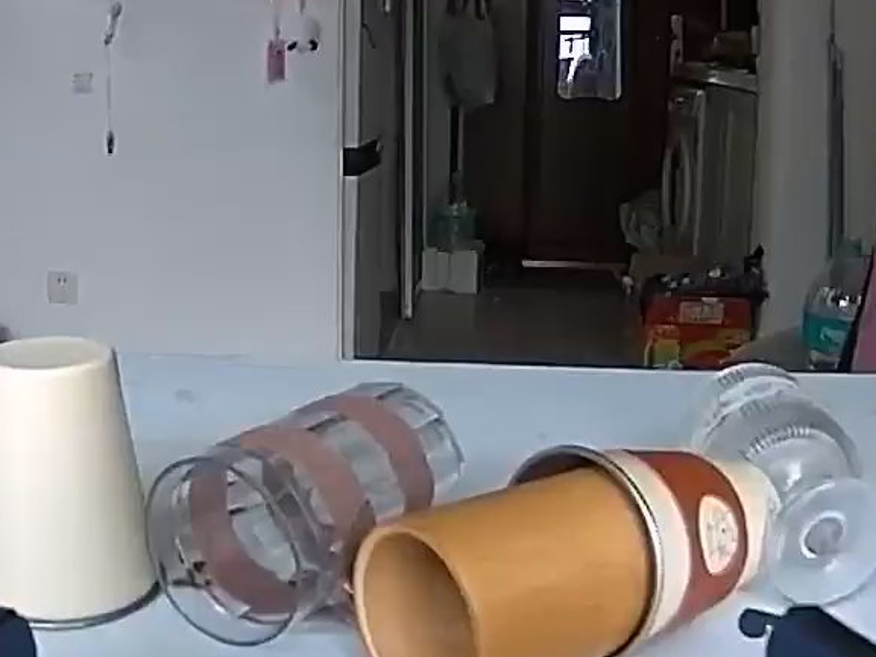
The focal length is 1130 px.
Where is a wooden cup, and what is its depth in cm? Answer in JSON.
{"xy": [516, 587], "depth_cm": 35.1}
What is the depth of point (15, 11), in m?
2.65
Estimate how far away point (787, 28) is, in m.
2.43
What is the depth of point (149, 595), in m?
0.46
